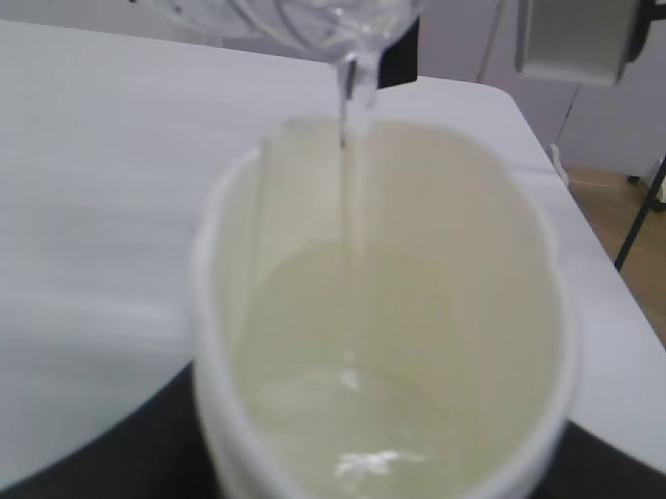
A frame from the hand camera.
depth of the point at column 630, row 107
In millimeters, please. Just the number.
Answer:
1506
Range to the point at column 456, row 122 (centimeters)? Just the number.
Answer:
40.2
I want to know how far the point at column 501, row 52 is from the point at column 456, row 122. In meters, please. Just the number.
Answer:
1.079
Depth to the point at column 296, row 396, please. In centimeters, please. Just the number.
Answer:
15.7
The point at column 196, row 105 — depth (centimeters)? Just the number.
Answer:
37.1
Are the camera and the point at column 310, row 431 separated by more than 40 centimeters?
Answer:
nope
